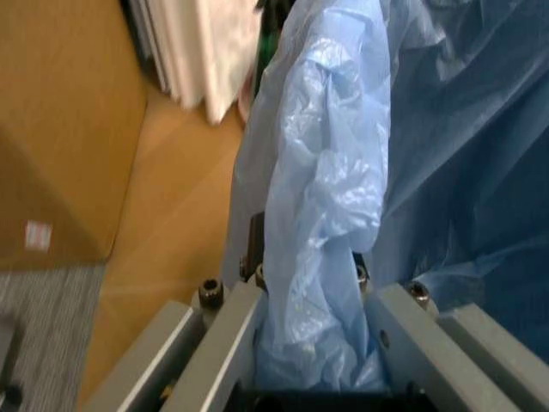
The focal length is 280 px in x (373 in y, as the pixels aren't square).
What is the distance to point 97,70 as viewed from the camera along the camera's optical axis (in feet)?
1.431

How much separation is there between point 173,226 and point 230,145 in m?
0.178

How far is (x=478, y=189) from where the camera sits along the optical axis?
0.202 meters

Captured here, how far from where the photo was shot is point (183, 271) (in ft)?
1.543

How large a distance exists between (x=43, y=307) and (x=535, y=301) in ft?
1.972

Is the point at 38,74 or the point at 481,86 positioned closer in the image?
the point at 481,86

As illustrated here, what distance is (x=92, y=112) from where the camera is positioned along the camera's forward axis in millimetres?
423

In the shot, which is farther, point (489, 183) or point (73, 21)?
point (73, 21)

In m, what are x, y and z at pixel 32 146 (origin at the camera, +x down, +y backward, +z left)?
(-0.051, -0.316, 0.278)

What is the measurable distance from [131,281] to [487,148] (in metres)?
0.482

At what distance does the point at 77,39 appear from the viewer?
0.389 m

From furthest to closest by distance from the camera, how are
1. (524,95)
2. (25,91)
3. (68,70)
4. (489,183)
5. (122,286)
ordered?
(122,286) > (68,70) > (25,91) > (489,183) > (524,95)

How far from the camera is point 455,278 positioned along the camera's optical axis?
0.225m

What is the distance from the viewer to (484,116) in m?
0.176

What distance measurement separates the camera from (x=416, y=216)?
22.9 centimetres

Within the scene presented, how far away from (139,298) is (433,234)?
42.1cm

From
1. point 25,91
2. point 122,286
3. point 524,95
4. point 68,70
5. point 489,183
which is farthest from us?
point 122,286

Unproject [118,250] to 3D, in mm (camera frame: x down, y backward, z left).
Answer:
(59, -483, 273)

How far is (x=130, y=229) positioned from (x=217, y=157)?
0.195 meters

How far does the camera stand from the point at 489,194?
0.648 feet

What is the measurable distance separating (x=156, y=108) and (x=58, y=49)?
0.942 feet

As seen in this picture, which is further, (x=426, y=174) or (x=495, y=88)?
(x=426, y=174)

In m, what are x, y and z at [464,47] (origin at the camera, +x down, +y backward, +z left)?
(-0.068, -0.161, -0.109)
